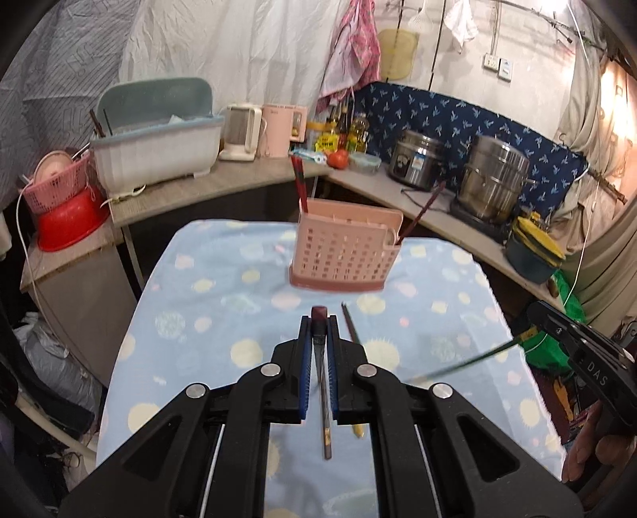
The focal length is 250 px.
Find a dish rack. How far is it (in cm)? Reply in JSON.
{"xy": [346, 249], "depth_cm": 39.4}
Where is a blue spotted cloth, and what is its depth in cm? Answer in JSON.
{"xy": [394, 108], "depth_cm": 119.3}
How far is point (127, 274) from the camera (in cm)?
54.9
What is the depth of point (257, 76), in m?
0.842
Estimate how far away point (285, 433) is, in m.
0.234
